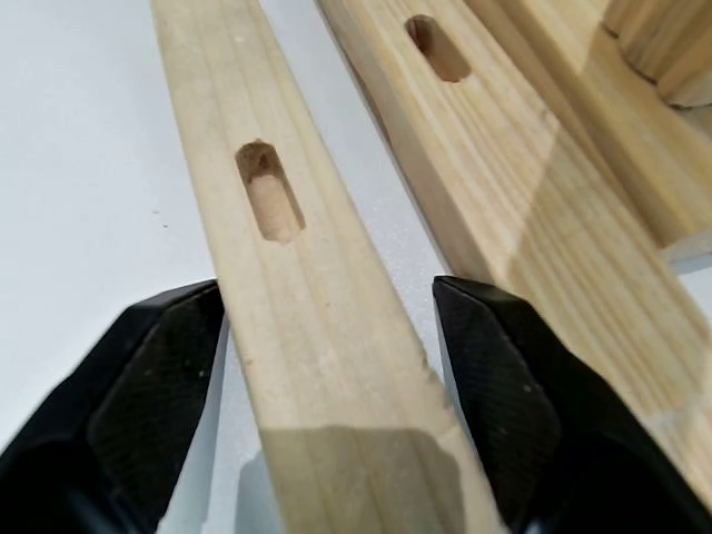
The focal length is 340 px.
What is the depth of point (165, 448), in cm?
7.1
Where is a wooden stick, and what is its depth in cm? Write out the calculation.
Position in the image: (525, 217)
Edge pixels: (478, 278), (604, 180)
Size in the image = sqrt((604 - 478)**2 + (278 - 180)**2) = 160 px
Actual size ~ 4.3 cm
Distance from the camera = focal length * actual size / size in the image = 340 * 4.3 / 160 = 9.1 cm
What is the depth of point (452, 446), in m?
0.066
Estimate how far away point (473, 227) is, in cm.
8.8
